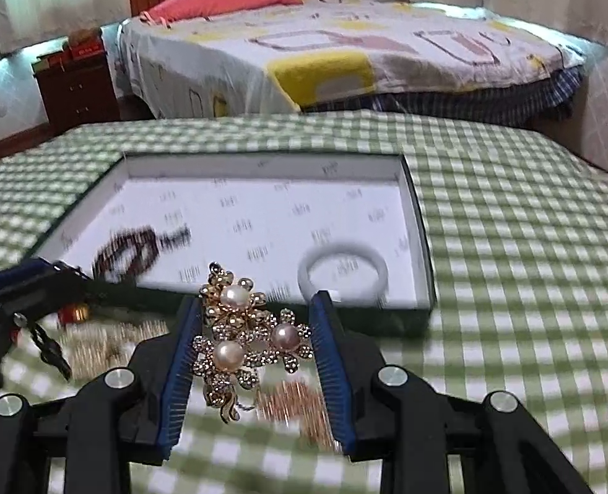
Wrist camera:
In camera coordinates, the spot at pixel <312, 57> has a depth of 64.3 centimetres.
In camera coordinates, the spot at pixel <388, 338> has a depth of 25.1 centimetres.
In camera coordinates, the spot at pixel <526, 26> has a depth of 128.0 centimetres.
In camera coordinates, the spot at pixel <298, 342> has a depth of 12.3 centimetres.
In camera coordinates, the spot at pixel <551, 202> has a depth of 37.0 centimetres.
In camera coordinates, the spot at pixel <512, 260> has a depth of 30.3 centimetres.
